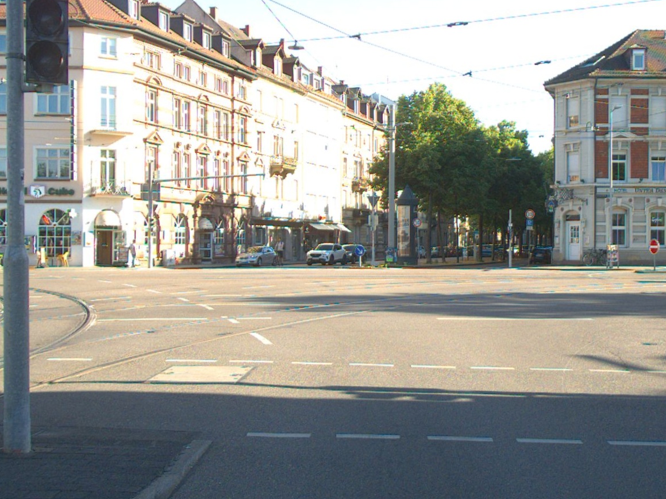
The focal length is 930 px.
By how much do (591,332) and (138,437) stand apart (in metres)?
9.30

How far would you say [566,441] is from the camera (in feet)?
22.8

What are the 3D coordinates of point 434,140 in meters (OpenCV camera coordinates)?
(7.46, -7.61, 67.68)

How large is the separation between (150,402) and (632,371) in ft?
18.1

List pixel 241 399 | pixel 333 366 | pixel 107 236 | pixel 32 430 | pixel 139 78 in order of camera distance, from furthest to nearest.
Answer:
1. pixel 107 236
2. pixel 139 78
3. pixel 333 366
4. pixel 241 399
5. pixel 32 430

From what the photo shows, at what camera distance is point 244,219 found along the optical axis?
76201 mm

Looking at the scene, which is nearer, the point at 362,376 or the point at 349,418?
the point at 349,418

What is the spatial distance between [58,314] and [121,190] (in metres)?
42.6

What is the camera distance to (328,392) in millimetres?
8803

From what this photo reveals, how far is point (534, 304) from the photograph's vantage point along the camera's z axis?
1977 cm

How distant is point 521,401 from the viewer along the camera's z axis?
337 inches

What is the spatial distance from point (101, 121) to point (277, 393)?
52.6 m

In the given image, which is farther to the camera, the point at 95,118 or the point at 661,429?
the point at 95,118

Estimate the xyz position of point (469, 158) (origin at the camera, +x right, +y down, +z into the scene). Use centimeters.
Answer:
(1033, -653, 6957)

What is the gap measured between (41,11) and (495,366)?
651 centimetres

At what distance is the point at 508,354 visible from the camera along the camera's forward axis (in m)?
11.8

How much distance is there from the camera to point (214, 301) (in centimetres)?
2053

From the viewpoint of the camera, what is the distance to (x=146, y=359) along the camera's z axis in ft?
36.3

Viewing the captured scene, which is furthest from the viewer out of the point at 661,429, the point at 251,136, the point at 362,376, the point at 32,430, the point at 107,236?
the point at 251,136

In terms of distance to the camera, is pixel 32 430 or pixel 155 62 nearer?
pixel 32 430

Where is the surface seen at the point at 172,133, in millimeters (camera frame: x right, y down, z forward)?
(-11058, -7663, 65172)

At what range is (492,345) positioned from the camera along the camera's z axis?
1269cm

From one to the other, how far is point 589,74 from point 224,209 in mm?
30036
